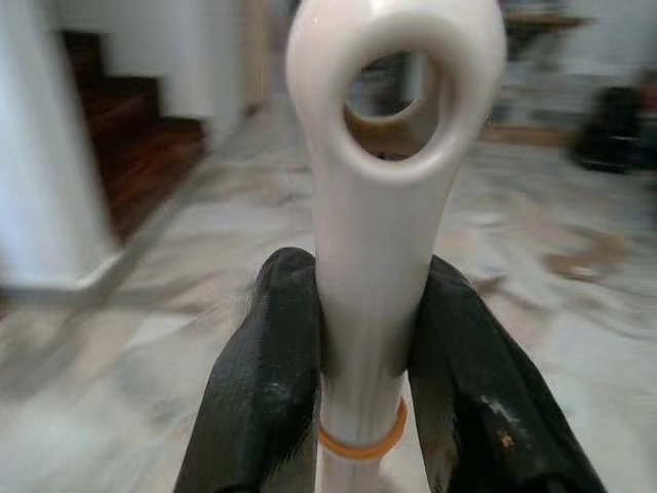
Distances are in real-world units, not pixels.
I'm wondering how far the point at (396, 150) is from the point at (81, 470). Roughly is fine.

39 in.

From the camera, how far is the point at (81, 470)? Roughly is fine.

31 in.

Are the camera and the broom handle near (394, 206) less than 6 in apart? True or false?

True.

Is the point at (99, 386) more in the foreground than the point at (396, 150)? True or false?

False.

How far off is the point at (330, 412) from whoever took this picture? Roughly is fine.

4 in.

